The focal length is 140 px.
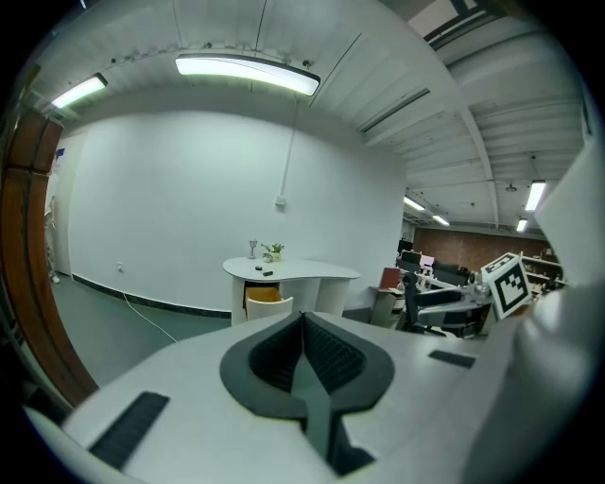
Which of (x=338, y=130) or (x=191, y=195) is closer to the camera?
(x=191, y=195)

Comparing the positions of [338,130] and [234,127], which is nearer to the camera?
[234,127]

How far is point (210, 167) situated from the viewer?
3.857 feet

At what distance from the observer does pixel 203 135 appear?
109.3 centimetres

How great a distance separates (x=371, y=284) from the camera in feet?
6.55

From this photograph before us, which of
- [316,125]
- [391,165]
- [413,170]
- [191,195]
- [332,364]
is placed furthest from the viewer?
[413,170]

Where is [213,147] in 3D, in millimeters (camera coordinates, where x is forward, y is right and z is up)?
(1151, -914, 953)

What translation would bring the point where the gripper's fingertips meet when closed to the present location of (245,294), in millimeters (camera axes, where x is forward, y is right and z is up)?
(818, -416, -316)

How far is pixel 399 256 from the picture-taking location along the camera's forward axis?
12.086 feet

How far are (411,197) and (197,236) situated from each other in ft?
14.59

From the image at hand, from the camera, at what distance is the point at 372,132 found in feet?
5.14

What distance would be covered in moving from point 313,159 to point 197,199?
4.290 feet

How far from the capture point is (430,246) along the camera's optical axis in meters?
4.39

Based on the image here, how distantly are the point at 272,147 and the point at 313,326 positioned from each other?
65.72 inches

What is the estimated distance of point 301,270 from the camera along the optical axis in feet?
3.77

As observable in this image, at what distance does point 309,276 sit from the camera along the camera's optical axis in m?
1.04

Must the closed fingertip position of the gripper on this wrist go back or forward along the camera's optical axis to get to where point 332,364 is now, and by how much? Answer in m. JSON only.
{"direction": "back", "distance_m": 0.039}

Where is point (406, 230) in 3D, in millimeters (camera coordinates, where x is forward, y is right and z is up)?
(4518, 3701, 425)

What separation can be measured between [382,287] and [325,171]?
1.92 m

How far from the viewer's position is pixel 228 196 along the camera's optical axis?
1272 mm

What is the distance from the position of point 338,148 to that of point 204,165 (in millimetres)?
1542

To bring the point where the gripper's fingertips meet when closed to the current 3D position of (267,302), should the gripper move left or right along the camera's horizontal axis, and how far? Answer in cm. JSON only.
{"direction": "left", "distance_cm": 19.2}

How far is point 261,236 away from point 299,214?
467mm

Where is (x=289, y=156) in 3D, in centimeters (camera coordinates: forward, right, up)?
(141.1, -15.0, 92.9)

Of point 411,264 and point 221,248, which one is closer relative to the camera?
point 221,248

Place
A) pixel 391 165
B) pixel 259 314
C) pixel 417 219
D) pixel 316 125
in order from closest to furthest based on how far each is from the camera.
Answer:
pixel 259 314 → pixel 316 125 → pixel 391 165 → pixel 417 219

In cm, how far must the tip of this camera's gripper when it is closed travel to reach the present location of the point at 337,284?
123.1
